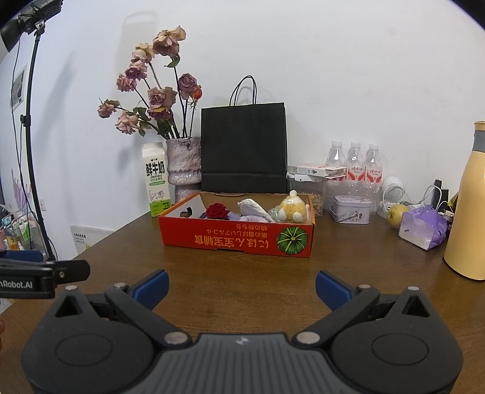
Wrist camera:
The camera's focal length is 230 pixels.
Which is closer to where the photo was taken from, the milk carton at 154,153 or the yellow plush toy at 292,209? The yellow plush toy.
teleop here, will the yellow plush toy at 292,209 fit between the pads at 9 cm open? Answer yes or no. Yes.
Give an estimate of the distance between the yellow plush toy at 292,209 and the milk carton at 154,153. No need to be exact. 0.47 m.
